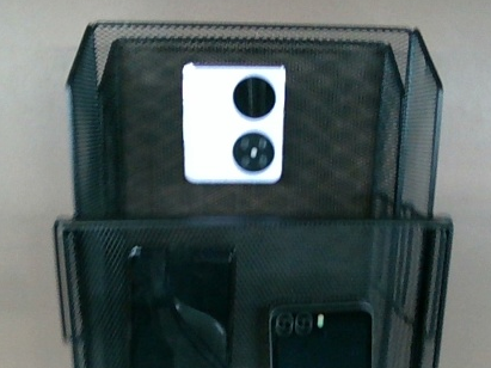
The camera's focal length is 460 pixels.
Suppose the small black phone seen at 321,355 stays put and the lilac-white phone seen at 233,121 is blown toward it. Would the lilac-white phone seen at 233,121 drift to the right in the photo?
yes
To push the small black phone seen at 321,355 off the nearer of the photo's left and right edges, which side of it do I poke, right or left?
left
